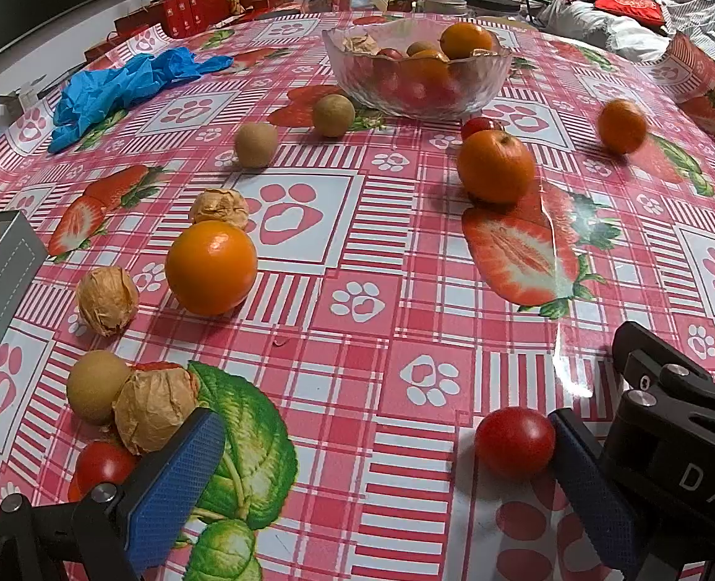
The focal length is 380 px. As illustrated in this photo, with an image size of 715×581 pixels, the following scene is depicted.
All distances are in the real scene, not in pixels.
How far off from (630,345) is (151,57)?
50.1cm

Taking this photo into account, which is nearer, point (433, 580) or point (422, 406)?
point (433, 580)

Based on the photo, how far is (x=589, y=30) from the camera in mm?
1327

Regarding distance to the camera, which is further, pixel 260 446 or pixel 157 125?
pixel 157 125

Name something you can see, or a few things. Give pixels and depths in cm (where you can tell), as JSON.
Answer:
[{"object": "tabletop", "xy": [409, 312], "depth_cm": 13.9}, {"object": "cherry tomato", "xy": [515, 442], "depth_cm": 9.1}, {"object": "glass bowl", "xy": [418, 65]}, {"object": "large orange", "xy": [212, 267], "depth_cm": 12.4}]

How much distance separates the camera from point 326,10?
0.589 meters

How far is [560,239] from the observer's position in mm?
158

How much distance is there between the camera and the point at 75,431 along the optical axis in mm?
114

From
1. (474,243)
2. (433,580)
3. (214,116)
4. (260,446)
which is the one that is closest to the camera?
(433,580)

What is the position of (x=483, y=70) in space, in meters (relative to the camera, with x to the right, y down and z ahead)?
(0.074, -0.133, 0.193)

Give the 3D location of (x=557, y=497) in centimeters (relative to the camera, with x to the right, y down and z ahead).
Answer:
(6.1, 6.4, 9.3)

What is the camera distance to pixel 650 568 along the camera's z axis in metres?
0.039

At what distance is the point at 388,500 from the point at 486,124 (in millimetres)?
187

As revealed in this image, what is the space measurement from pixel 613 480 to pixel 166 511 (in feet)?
0.343

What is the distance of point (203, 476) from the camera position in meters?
0.094

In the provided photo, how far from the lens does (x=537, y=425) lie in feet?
0.303

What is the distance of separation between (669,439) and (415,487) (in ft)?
0.236

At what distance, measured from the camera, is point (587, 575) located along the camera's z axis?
0.246 feet
